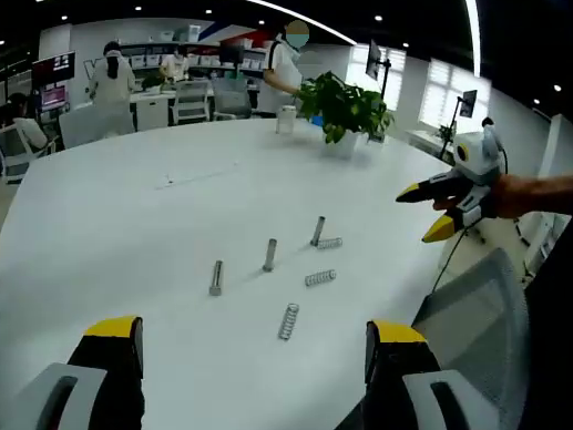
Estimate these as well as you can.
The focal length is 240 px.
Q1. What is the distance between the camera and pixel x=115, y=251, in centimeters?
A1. 31.2 cm

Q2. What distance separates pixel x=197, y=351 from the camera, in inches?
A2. 8.7 in

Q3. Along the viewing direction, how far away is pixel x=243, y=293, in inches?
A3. 12.2 in

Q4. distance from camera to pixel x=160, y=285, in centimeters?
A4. 28.5 cm

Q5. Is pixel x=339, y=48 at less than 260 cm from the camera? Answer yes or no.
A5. no

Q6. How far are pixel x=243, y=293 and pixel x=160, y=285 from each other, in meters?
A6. 0.120 m

